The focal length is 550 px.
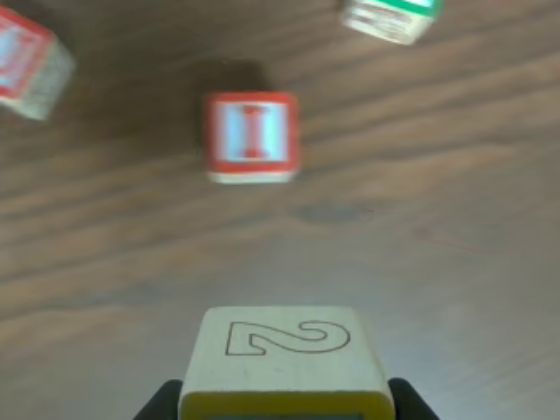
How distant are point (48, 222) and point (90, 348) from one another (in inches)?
2.13

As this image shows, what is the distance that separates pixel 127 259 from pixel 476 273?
0.148 m

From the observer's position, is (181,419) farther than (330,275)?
No

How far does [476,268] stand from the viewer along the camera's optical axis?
238 millimetres

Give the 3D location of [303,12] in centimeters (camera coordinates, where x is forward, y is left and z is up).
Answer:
(23.9, -1.0, 8.5)

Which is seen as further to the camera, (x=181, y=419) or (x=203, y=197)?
(x=203, y=197)

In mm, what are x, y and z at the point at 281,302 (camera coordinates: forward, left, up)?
(230, -1, -39)

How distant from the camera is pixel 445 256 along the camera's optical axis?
9.35 inches

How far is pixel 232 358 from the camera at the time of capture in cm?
8.4

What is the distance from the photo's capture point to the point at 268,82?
0.236 meters

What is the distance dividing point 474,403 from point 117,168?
18.1cm

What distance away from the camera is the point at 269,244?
0.231 meters

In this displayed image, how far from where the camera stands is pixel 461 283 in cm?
23.7

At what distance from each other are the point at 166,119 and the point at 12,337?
109 mm

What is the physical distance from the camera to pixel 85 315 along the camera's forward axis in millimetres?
223

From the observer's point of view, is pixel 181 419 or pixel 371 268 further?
pixel 371 268

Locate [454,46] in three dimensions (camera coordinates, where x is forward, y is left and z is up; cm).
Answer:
(24.3, -7.6, 7.2)

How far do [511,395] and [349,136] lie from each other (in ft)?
0.433

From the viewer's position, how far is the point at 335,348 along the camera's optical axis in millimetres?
88

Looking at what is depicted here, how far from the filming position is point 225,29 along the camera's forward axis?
23.6 centimetres

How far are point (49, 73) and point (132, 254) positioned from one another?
78 millimetres
